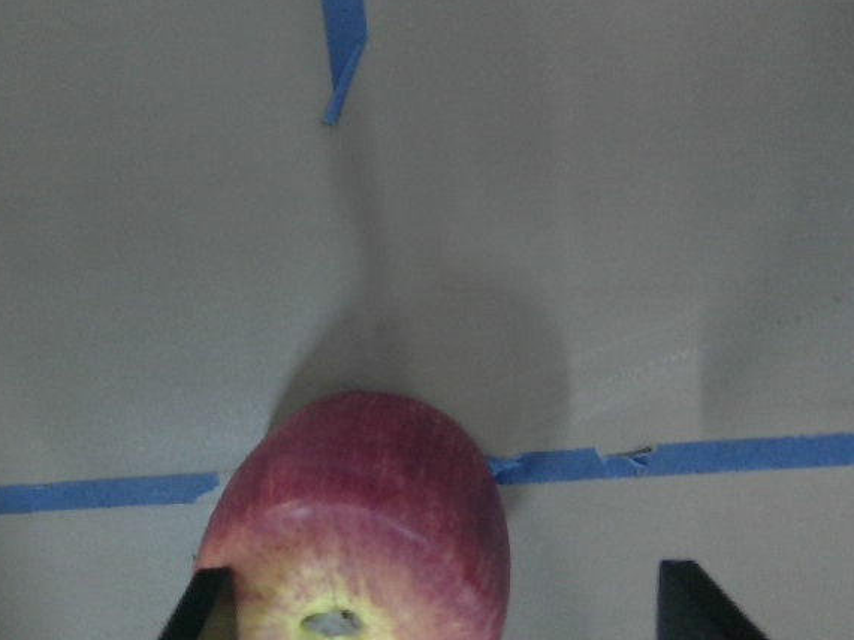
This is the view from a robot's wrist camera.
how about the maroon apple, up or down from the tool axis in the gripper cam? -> up
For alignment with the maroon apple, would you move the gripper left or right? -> left
